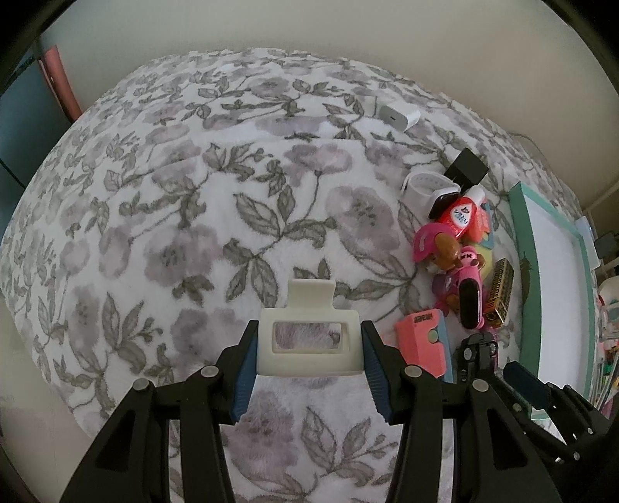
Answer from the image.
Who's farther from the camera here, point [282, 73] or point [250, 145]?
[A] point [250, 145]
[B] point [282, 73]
[B] point [282, 73]
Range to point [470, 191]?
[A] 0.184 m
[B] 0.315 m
[A] 0.184 m
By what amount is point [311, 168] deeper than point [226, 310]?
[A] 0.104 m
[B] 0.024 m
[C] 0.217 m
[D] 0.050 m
[D] 0.050 m
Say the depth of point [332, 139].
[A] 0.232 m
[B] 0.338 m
[A] 0.232 m
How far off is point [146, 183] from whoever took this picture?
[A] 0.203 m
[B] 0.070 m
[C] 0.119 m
[A] 0.203 m
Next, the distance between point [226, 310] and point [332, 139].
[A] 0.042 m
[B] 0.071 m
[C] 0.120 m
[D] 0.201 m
[D] 0.201 m
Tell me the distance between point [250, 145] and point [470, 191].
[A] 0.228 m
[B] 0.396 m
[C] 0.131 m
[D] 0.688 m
[A] 0.228 m
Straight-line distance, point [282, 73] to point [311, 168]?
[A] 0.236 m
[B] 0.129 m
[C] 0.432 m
[A] 0.236 m
